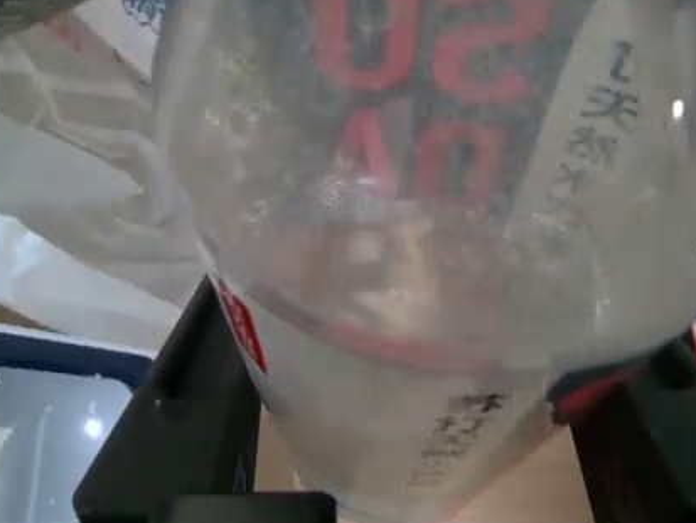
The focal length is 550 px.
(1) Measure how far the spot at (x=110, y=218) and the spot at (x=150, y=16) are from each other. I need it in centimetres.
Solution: 12.8 centimetres
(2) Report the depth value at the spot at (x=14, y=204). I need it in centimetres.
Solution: 24.9 centimetres
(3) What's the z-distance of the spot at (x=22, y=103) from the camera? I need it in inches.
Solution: 10.8 inches
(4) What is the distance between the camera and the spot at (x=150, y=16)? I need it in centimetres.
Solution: 32.5 centimetres
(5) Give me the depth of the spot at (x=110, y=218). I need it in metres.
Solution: 0.295 metres
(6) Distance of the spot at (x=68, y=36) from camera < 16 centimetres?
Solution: No
